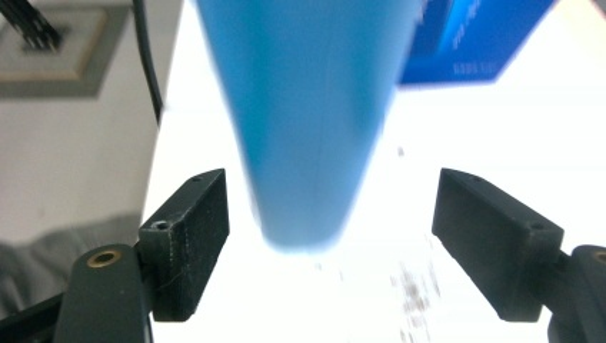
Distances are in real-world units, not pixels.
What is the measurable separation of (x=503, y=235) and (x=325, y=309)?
20.7cm

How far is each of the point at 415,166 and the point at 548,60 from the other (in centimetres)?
23.3

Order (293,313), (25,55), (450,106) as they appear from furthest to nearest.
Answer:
(25,55) → (450,106) → (293,313)

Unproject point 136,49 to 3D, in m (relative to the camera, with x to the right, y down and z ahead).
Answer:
(-0.721, -0.530, 1.340)

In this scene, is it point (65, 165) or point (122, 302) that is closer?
point (122, 302)

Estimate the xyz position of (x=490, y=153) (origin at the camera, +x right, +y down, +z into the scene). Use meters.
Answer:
(0.191, -0.018, 0.314)

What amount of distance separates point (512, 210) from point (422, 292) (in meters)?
0.210

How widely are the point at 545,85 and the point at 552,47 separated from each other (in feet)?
0.222

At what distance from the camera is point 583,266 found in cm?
5.9

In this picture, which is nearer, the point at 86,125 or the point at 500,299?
the point at 500,299

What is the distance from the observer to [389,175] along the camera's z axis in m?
0.306

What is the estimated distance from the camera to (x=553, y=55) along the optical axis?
0.376 metres

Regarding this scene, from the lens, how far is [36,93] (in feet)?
4.072

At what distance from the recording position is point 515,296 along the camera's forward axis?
69 millimetres

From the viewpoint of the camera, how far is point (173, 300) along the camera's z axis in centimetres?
7.0

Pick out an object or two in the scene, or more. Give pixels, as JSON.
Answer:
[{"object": "bottle", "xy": [308, 107]}]

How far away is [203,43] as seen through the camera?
406mm

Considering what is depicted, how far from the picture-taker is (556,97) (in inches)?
13.59
